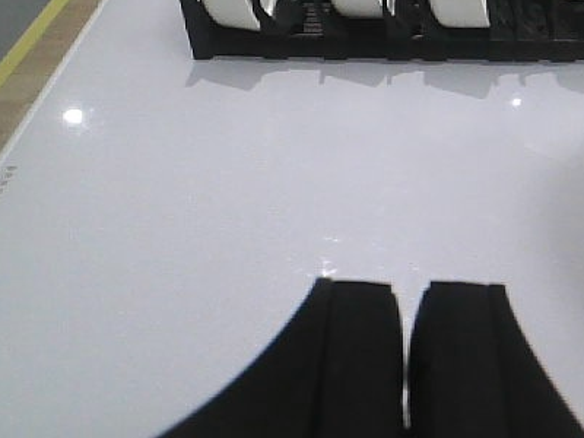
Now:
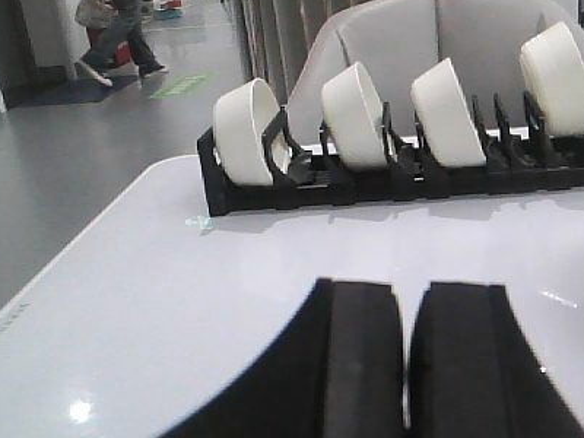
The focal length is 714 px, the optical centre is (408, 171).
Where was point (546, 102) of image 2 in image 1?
out of view
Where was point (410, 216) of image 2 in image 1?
[405, 83]
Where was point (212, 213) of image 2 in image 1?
[196, 56]
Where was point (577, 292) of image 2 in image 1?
[563, 211]
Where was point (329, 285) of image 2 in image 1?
on the gripper
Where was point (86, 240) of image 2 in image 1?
[65, 78]
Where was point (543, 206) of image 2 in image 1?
[544, 83]
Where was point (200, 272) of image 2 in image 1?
[188, 140]
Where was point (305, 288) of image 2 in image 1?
[295, 175]
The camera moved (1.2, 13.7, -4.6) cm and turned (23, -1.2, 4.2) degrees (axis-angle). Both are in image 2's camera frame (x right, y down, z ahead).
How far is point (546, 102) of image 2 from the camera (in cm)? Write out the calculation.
Match in image 1: out of view, so can't triangulate
Depth by eye ≈ 69.8 cm
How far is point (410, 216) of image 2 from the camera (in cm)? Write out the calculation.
Match in image 1: (405, 83)
Lens distortion: small
With the camera's turn undone = (405, 83) rotated by (-23, 1.2, -4.2) degrees = (425, 375)
Disparity in y = 375 − 216 = 159 px
Pixels from centre = 375 − 171 = 204 px
Depth = (focal length × move down − pixels from centre × move ahead) ÷ disparity = (714 × 13.7 − 204 × (-4.6)) ÷ 159 = (9781.8 − (-938.4)) ÷ 159 = 10720.2 ÷ 159 = 67.4 cm
